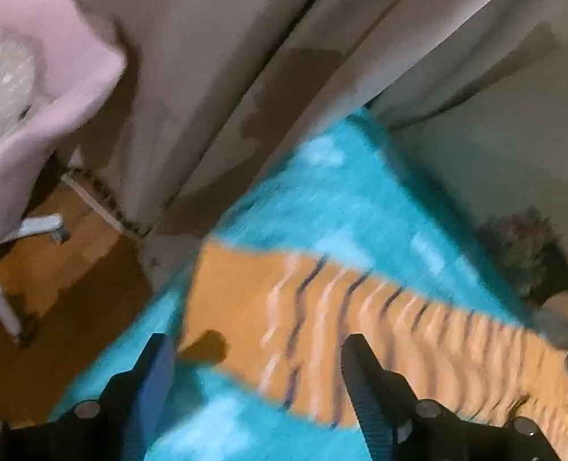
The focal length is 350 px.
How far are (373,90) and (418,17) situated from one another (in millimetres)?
98

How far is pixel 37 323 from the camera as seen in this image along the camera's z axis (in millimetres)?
743

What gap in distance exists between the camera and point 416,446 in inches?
2.63

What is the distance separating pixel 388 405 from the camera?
3.13 inches

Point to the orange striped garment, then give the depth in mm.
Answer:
(377, 323), 273 mm

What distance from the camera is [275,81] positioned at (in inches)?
16.92

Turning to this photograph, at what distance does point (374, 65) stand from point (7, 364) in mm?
1035

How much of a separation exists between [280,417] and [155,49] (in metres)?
0.521

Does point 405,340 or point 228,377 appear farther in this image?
point 405,340

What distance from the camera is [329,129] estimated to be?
346 millimetres

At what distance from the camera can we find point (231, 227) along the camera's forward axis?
0.259m

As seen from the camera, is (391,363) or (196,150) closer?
(391,363)

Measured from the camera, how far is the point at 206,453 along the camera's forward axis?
176 millimetres

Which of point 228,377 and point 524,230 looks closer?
point 228,377

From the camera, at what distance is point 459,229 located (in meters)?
0.392

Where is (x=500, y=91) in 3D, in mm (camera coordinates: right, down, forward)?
(234, -151, 299)

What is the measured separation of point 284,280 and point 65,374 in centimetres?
82.2

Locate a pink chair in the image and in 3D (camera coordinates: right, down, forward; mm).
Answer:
(26, 142), at (-337, -124, 358)

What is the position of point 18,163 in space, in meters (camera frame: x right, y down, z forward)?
(-0.363, -0.100, 0.372)
